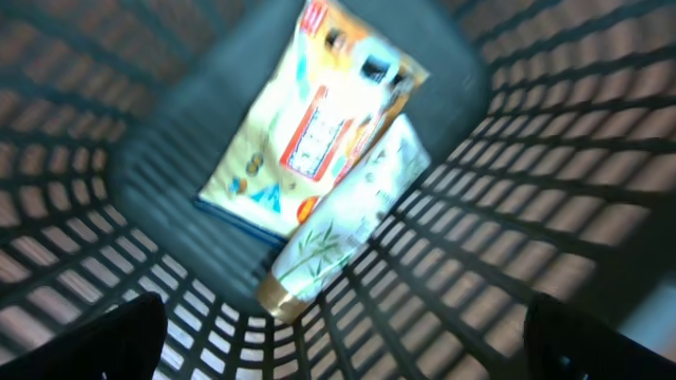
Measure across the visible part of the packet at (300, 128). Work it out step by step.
Physical size ~ 22.0 cm
Opposite edges: (231, 222), (373, 32)
Apparent size = sqrt((373 - 231)**2 + (222 - 32)**2) = 237 px
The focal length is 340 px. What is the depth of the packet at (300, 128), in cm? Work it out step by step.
Distance from the camera = focal length * physical size / apparent size = 340 * 22.0 / 237 = 31.6 cm
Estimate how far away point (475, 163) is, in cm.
30.6
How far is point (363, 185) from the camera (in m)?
0.31
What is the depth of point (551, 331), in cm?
7.7
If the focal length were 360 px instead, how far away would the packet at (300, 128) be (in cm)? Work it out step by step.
Distance from the camera = focal length * physical size / apparent size = 360 * 22.0 / 237 = 33.4 cm
